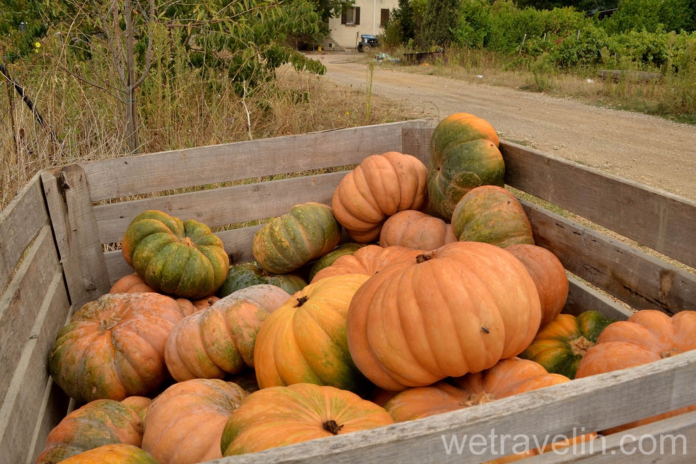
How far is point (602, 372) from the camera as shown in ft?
6.02

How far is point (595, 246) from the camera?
258 centimetres

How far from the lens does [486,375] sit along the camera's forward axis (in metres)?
1.81

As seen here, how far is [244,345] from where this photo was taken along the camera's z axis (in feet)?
7.80

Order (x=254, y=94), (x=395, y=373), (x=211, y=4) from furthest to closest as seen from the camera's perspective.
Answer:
(x=254, y=94)
(x=211, y=4)
(x=395, y=373)

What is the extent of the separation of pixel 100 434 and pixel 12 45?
5914 millimetres

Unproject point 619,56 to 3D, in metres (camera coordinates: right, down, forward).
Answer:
(7.26, -4.68, 14.99)

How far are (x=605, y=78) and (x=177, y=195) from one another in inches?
507

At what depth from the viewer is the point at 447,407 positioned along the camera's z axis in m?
1.67

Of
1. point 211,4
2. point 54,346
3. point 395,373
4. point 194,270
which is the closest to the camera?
point 395,373

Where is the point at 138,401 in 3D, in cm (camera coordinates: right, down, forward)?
(-87, 70, 233)

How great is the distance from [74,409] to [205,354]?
729 mm

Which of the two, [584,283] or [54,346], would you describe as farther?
[584,283]

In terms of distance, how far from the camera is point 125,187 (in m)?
3.17

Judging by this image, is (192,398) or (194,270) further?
(194,270)

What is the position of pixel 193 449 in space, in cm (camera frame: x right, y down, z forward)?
(-49, 70, 179)

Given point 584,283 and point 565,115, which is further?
point 565,115

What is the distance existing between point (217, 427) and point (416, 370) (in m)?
0.69

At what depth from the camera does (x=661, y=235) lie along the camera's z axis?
2250mm

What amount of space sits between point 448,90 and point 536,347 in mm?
12460

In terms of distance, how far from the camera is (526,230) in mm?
2816

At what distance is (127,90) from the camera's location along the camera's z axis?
4.20 metres

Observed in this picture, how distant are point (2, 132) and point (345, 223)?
112 inches
